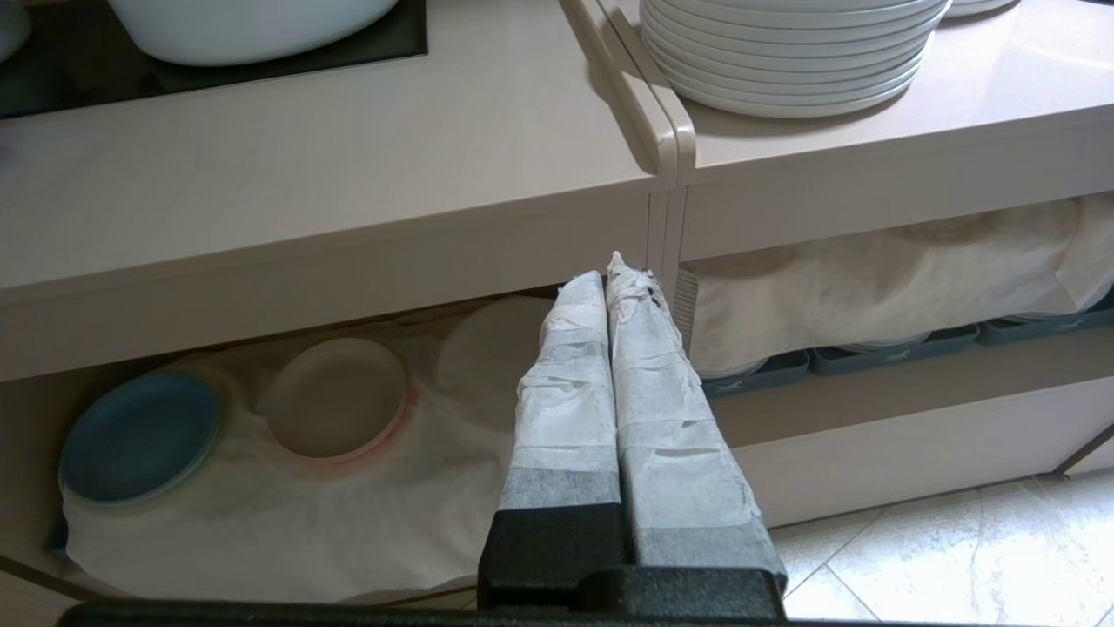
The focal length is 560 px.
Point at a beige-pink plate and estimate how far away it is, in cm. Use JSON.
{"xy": [334, 400], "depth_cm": 79.8}
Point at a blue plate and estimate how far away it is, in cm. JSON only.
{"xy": [138, 439], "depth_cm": 77.6}
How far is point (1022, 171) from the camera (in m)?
0.474
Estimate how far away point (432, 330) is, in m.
0.863
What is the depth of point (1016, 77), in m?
0.464
